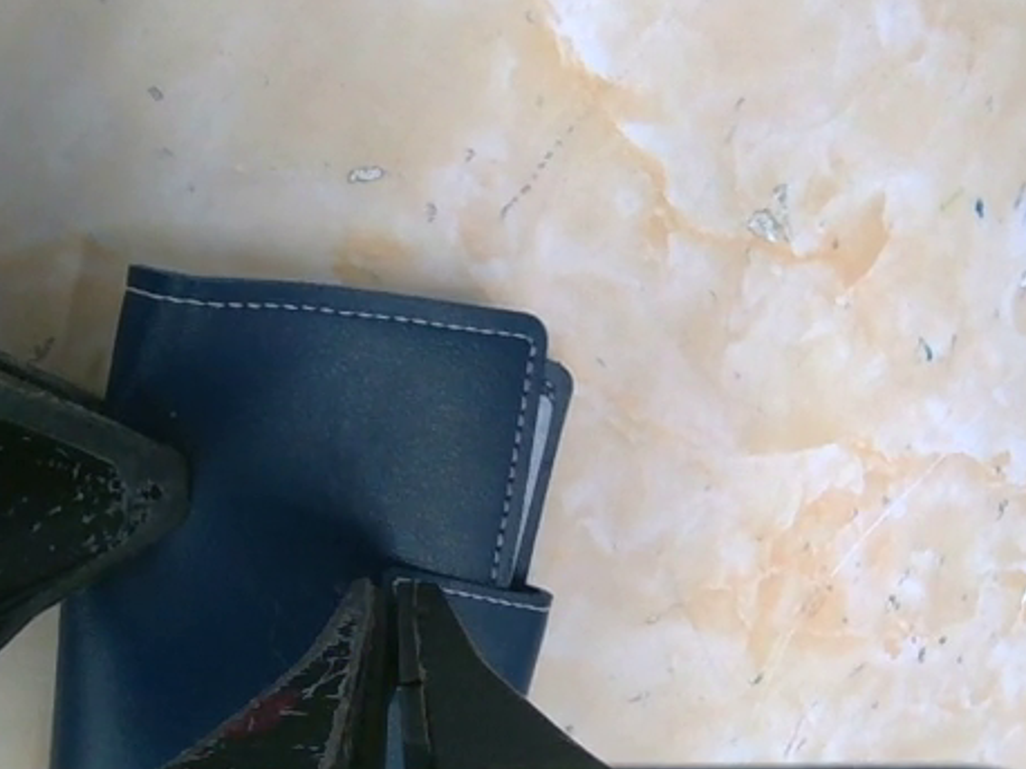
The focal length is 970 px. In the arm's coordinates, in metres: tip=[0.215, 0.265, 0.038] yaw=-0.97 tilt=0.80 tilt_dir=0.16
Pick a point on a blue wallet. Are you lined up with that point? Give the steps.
Blue wallet: at (361, 411)
Spot straight below the gripper: (342, 557)
Offset right in the picture ≈ -0.003 m
Offset up in the picture ≈ 0.027 m
Picture right, in the arm's axes = (cos(yaw), sin(yaw)) = (cos(-0.97), sin(-0.97)) = (0.565, -0.825)
Picture up, in the arm's axes = (-sin(yaw), cos(yaw)) = (0.825, 0.565)
Move = offset right × picture right + offset up × picture up = -0.003 × (0.565, -0.825) + 0.027 × (0.825, 0.565) = (0.021, 0.018) m
New position = tip + move = (0.215, 0.265) + (0.021, 0.018) = (0.236, 0.283) m
Distance to move = √(0.021² + 0.018²) = 0.028 m
Lined up (within 0.02 m)? 0.028 ≥ 0.02, so no
